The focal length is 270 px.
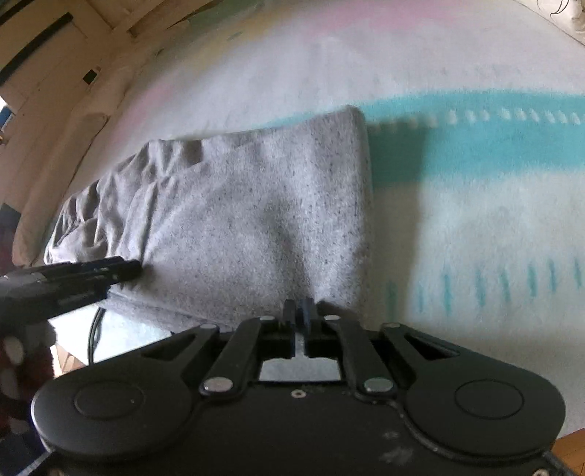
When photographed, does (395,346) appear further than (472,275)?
No

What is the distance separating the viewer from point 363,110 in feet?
0.854

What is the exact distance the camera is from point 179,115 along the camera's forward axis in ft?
1.431

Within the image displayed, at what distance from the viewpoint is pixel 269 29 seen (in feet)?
1.600

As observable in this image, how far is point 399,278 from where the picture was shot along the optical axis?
17.8cm

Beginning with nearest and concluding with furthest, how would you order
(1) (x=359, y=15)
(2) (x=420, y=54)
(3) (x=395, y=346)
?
1. (3) (x=395, y=346)
2. (2) (x=420, y=54)
3. (1) (x=359, y=15)

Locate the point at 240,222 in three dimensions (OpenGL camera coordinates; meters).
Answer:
(-0.043, 0.018, -0.202)

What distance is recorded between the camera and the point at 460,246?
17.2 cm

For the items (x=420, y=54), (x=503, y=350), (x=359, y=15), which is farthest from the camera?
(x=359, y=15)

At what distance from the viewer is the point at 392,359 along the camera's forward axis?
7.6 cm

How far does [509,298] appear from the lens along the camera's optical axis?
14.4 cm

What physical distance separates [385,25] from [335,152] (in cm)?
36.0

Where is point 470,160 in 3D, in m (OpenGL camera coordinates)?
(0.145, 0.072, -0.192)

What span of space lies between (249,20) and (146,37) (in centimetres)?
89.0

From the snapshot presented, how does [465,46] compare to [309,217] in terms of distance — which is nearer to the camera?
[309,217]

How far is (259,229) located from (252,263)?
2.4 cm

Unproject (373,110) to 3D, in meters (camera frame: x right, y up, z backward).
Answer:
(0.079, 0.144, -0.257)

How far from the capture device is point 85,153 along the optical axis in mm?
687

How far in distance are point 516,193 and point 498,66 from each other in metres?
0.211

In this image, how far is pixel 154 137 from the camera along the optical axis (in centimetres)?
44.0

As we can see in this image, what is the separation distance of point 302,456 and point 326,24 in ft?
1.935

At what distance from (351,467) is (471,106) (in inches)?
12.04
